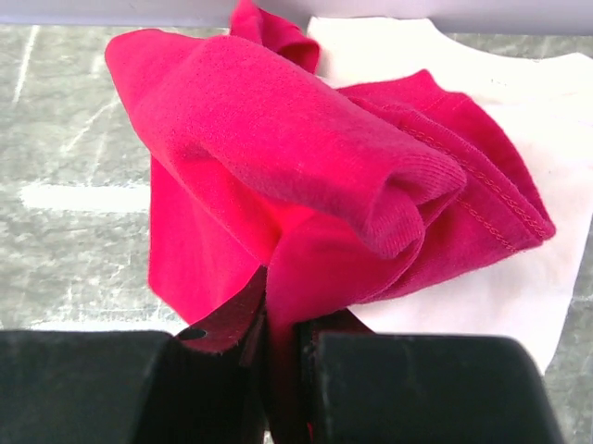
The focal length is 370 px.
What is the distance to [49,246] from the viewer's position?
298 millimetres

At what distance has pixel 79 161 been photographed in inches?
11.49

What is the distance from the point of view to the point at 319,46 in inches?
10.18

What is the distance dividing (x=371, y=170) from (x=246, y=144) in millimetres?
32

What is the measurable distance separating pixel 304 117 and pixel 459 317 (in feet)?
0.814

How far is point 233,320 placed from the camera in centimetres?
8.3

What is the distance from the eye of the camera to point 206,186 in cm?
10.9

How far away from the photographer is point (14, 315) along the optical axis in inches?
11.92

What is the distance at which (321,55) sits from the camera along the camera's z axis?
0.264m

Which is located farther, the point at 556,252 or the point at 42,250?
the point at 42,250

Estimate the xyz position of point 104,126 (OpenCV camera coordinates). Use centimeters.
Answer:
(-16.0, -7.5, 29.0)

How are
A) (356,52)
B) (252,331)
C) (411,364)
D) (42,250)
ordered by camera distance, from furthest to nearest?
(42,250) → (356,52) → (252,331) → (411,364)

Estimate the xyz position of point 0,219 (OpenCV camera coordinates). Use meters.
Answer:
(-0.248, 0.000, 0.295)

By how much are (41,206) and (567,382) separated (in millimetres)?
478

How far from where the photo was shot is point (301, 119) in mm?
89

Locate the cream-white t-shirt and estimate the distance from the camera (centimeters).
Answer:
(557, 120), 27.1 centimeters

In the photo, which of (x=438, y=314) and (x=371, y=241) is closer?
(x=371, y=241)
